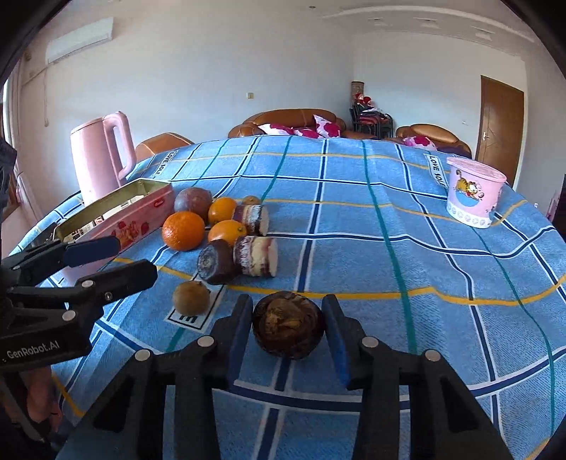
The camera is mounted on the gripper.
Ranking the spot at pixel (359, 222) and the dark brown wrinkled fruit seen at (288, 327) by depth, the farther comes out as the spot at pixel (359, 222).
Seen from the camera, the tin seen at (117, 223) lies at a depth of 20.5 cm.
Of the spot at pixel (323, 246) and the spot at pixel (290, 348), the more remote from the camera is the spot at pixel (323, 246).
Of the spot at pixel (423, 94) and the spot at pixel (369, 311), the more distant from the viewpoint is the spot at pixel (423, 94).
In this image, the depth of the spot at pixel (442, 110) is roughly 246.7 cm.
